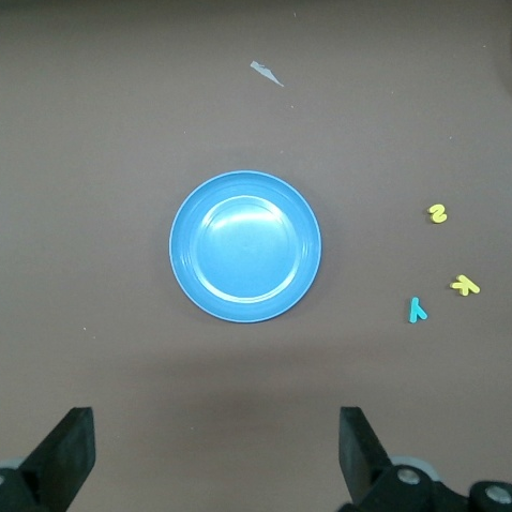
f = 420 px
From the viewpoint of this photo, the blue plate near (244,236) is 55.6 centimetres away.
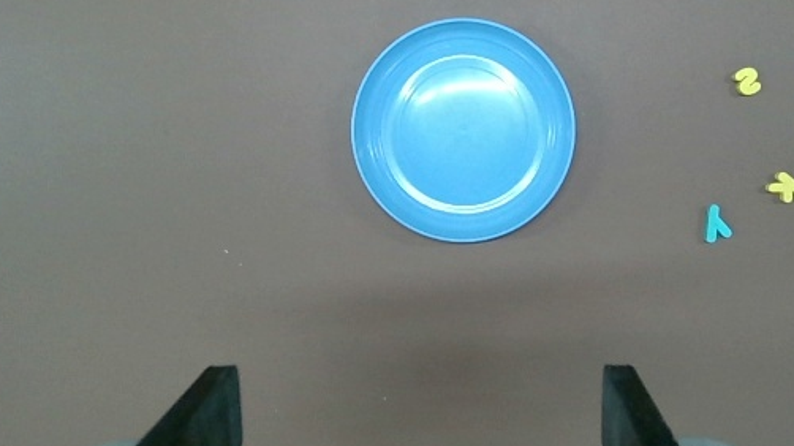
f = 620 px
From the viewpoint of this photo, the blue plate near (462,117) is 55.7 centimetres away.
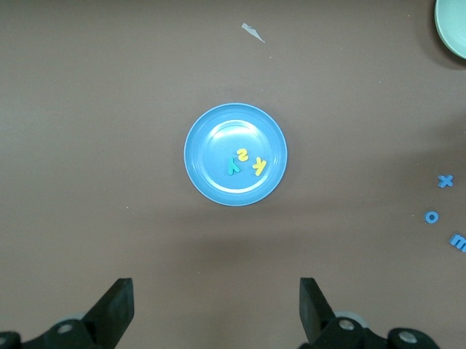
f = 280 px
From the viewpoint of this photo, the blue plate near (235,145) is 55.5 centimetres away.
